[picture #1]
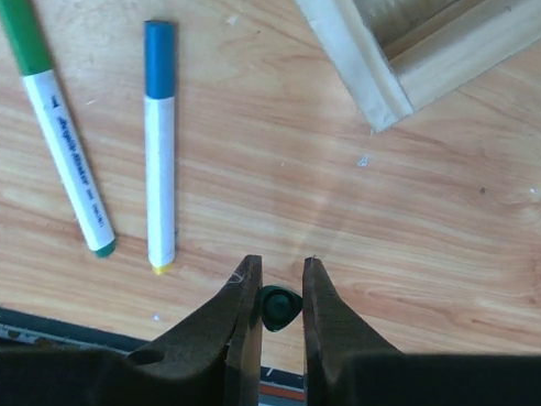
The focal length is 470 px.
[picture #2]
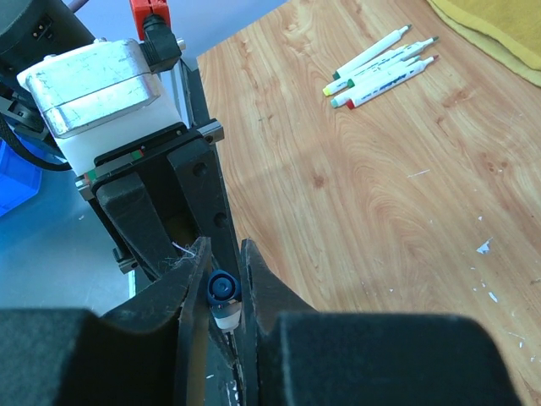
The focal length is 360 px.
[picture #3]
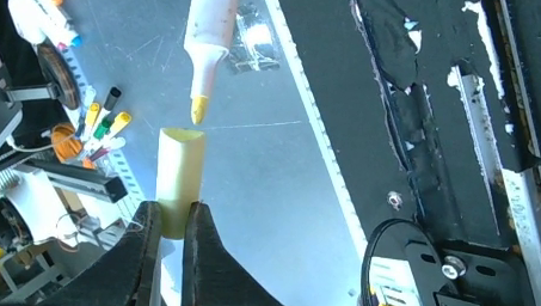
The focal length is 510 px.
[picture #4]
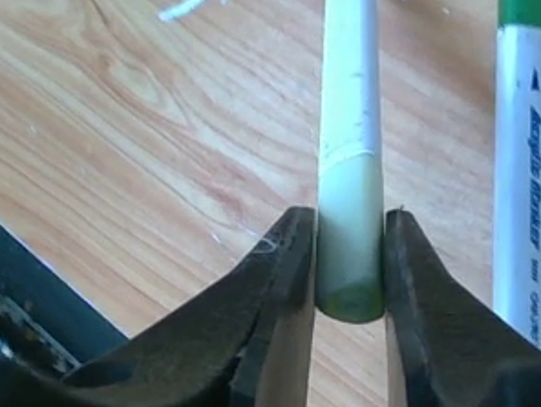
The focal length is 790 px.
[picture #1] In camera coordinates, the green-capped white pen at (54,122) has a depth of 21.1 cm.
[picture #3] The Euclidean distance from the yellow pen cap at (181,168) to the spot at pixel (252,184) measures 31.5 cm.
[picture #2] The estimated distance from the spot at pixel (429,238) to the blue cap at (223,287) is 28.5 cm.
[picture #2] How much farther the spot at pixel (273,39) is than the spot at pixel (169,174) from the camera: 38.5 cm.
